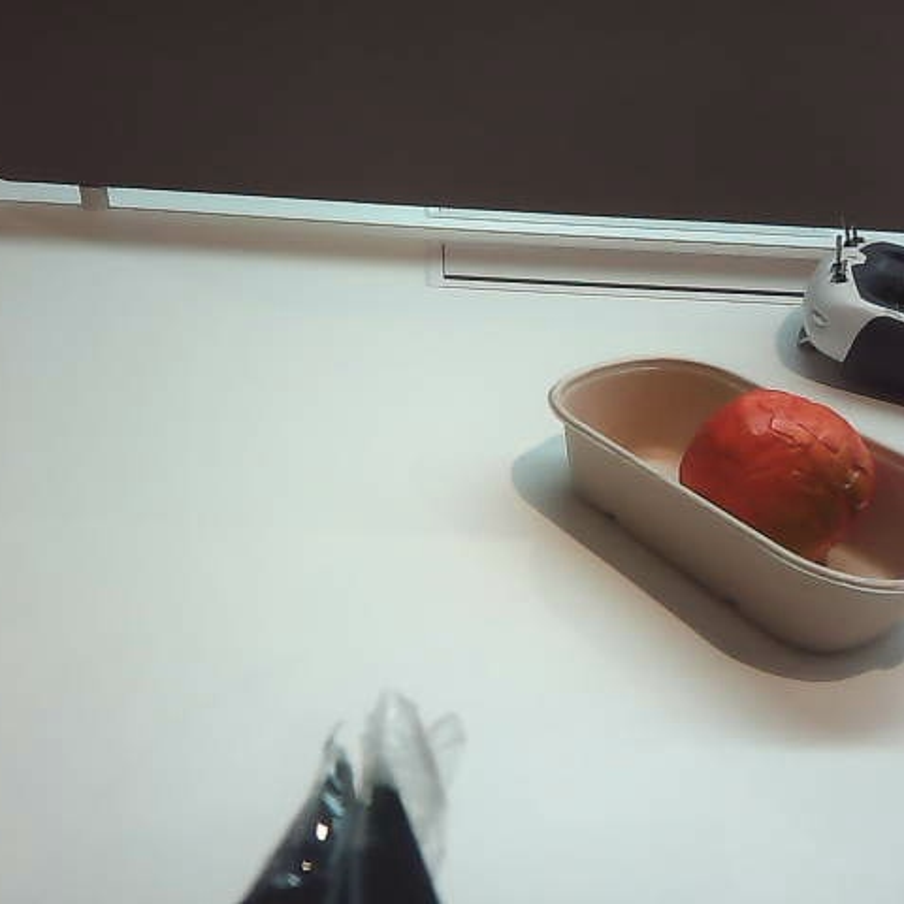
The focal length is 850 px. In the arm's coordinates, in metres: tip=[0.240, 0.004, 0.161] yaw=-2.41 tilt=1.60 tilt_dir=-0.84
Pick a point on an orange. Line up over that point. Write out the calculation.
Orange: pixel (776, 473)
Where the gripper would land: below the picture
Offset right in the picture: about 0.143 m
Offset up in the picture: about 0.231 m
Picture right, in the arm's axes = (cos(yaw), sin(yaw)) = (cos(-2.41), sin(-2.41)) = (-0.744, -0.668)
Picture up, in the arm's axes = (-sin(yaw), cos(yaw)) = (0.668, -0.744)
Move = offset right * picture right + offset up * picture up = 0.143 * (-0.744, -0.668) + 0.231 * (0.668, -0.744) = (0.048, -0.267) m
Target = tip + move = (0.240, 0.004) + (0.048, -0.267) = (0.288, -0.263) m
Length of the move = sqrt(0.048^2 + (-0.267)^2) = 0.271 m
Lined up already (within 0.02 m)? 0.271 >= 0.02, so no
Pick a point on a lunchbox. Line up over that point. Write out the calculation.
Lunchbox: pixel (707, 550)
Where the gripper would land: below the picture
Offset right in the picture: about 0.118 m
Offset up in the picture: about 0.219 m
Picture right, in the arm's axes = (cos(yaw), sin(yaw)) = (cos(-2.41), sin(-2.41)) = (-0.744, -0.668)
Picture up, in the arm's axes = (-sin(yaw), cos(yaw)) = (0.668, -0.744)
Move = offset right * picture right + offset up * picture up = 0.118 * (-0.744, -0.668) + 0.219 * (0.668, -0.744) = (0.059, -0.242) m
Target = tip + move = (0.240, 0.004) + (0.059, -0.242) = (0.299, -0.238) m
Length of the move = sqrt(0.059^2 + (-0.242)^2) = 0.249 m
Lined up already (within 0.02 m)? 0.249 >= 0.02, so no
